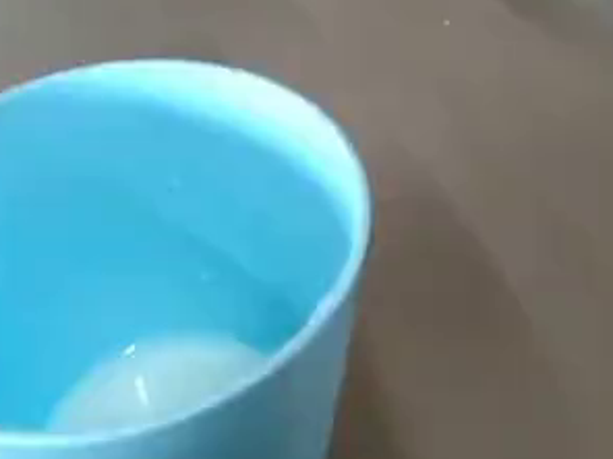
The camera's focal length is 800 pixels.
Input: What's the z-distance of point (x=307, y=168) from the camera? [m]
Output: 0.124 m
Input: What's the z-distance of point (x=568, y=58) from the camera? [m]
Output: 0.282 m
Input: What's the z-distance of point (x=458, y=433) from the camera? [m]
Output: 0.181 m
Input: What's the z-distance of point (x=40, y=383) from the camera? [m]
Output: 0.159 m
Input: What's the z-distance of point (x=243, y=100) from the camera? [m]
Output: 0.128 m
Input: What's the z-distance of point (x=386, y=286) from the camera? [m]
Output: 0.212 m
